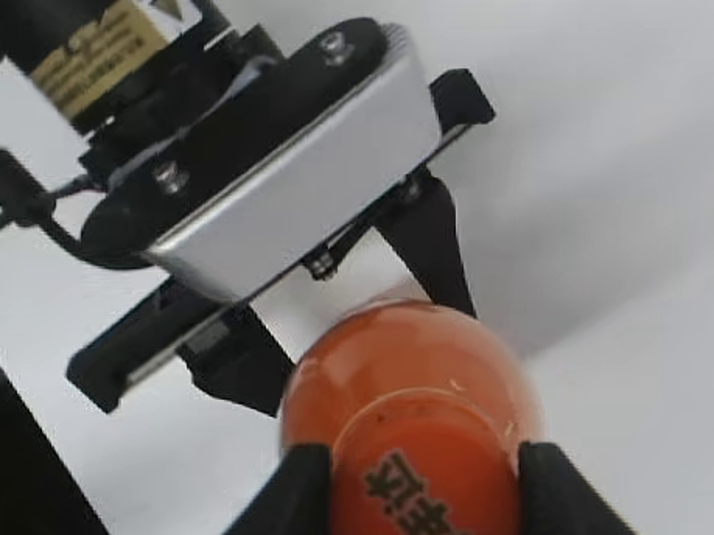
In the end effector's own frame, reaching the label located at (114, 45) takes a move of 8 cm to the left, 6 cm up and 12 cm forward.
